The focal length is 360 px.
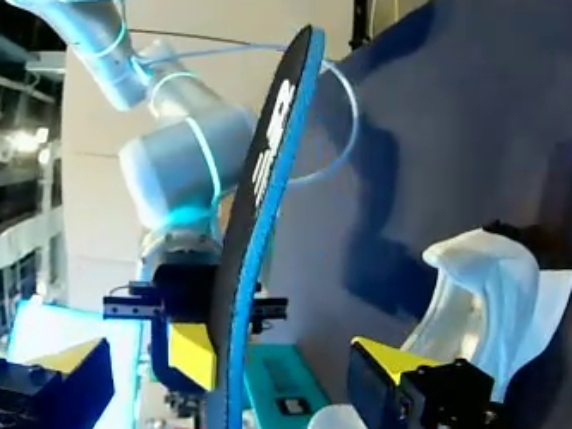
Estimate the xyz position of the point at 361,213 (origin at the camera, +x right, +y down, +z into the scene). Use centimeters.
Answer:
(12.5, -0.1, 59.1)

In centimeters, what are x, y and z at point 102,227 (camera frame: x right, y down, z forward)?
(-119.2, 9.0, 215.5)

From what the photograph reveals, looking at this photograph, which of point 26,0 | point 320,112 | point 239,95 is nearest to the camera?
point 26,0

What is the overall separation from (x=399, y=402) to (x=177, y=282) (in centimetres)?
20.9

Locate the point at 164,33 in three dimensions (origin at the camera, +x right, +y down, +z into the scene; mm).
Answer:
(-712, -1108, 1923)

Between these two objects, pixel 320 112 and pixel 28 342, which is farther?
pixel 28 342

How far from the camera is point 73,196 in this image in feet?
6.725

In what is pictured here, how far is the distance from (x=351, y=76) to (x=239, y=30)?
5.558ft

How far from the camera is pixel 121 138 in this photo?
2037 mm

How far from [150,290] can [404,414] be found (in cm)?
21.1

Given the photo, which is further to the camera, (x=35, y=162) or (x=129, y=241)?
(x=35, y=162)

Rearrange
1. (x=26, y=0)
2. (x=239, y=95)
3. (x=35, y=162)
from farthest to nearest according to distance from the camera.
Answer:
1. (x=35, y=162)
2. (x=239, y=95)
3. (x=26, y=0)

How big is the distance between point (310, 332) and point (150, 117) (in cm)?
179.4

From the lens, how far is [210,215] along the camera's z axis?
425mm

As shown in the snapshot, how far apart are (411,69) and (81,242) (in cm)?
231.2

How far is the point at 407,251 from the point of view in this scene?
17.85 inches

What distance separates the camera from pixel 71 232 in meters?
2.110

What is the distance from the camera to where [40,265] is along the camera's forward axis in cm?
649.3

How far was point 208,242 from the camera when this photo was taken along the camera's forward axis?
1.140ft

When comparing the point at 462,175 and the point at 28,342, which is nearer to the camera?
the point at 462,175

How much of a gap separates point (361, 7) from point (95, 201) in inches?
88.11

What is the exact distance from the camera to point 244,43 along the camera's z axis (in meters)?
2.082

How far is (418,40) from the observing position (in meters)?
0.446
